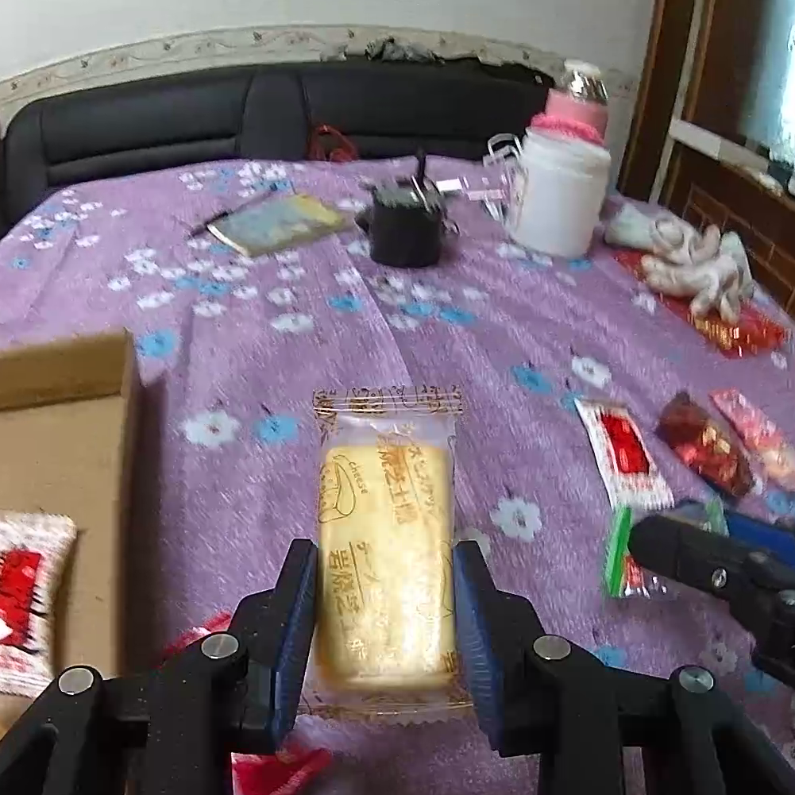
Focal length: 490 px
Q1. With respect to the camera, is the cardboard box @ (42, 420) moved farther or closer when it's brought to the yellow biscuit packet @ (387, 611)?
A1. Closer

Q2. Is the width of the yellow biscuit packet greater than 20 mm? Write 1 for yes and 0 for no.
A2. 1

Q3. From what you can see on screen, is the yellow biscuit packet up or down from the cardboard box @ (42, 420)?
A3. Down

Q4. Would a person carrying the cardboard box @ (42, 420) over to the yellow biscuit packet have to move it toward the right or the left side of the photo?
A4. Right

